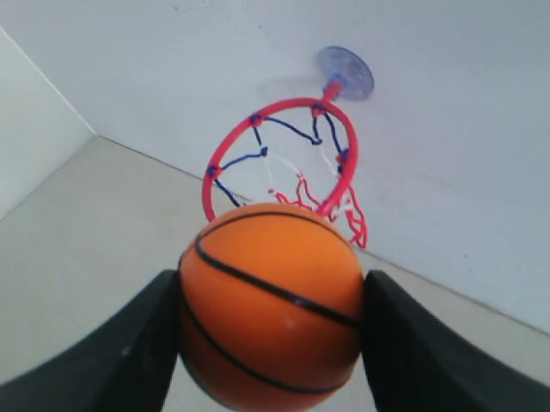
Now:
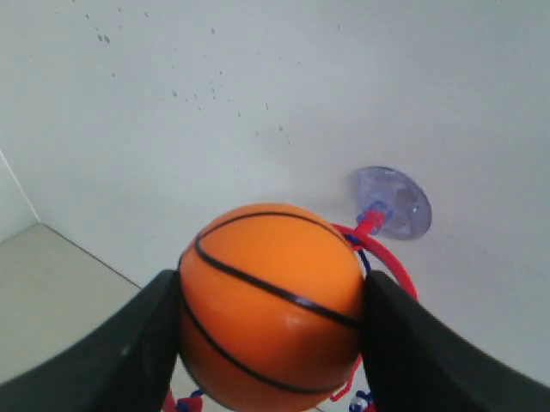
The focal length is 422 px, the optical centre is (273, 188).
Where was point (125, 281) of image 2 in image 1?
[177, 171]
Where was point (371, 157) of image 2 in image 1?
[325, 40]
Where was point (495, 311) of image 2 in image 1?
[426, 140]
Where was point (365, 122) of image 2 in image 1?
[315, 14]
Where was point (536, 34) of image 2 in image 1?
out of view
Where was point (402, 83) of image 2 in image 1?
out of view
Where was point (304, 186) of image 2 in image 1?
[286, 70]
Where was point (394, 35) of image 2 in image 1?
out of view
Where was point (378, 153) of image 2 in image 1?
[329, 36]
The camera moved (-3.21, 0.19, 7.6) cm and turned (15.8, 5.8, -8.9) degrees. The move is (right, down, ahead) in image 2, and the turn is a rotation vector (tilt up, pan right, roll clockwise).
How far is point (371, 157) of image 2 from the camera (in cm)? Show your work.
Same point in image 1: (325, 40)
Lens distortion: small
Without the rotation = (325, 40) rotated by (-15.8, -5.8, 8.9) degrees = (292, 168)
Disparity in x = 292 - 371 = -79 px
Pixels from centre = 292 - 273 = 19 px
Depth = (focal length * move right - pixels from centre * move ahead) / disparity = (422 * (-3.21) - 19 * 7.6) / (-79) = (-1354.62 - 144.4) / (-79) = -1499.02 / (-79) = 19.0 cm
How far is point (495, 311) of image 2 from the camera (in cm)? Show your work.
Same point in image 1: (426, 140)
Lens distortion: small
Without the rotation = (426, 140) rotated by (-15.8, -5.8, 8.9) degrees = (377, 277)
Disparity in x = 377 - 495 = -118 px
Pixels from centre = 377 - 273 = 104 px
Depth = (focal length * move right - pixels from centre * move ahead) / disparity = (422 * (-3.21) - 104 * 7.6) / (-118) = (-1354.62 - 790.4) / (-118) = -2145.02 / (-118) = 18.2 cm
